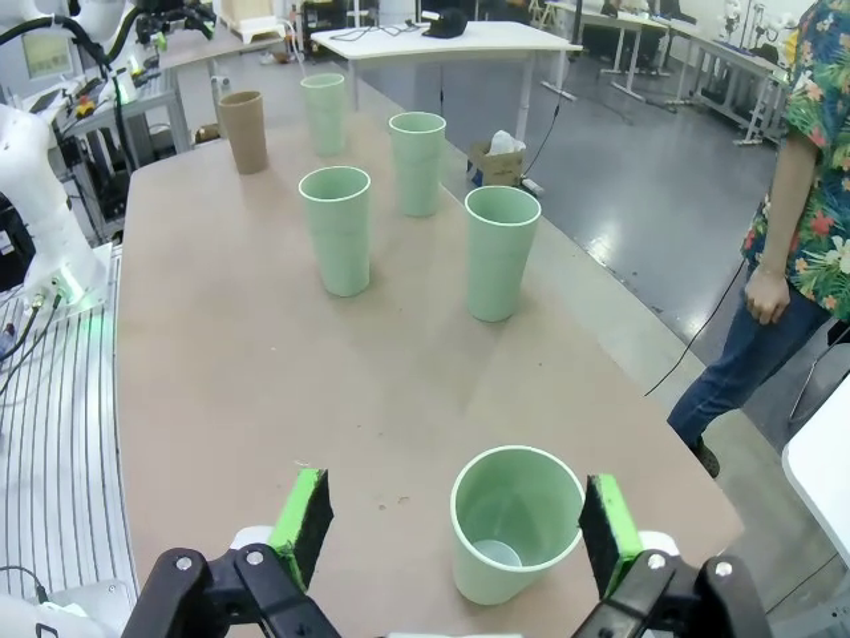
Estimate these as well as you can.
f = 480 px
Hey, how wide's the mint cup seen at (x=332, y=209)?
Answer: I'd estimate 2.9 inches.
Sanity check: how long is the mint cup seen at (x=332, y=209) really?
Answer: It comes to about 6.9 inches.
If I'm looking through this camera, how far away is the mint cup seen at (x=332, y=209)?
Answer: Looks like 21.1 inches.
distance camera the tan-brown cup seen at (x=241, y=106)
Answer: I'd say 31.2 inches.
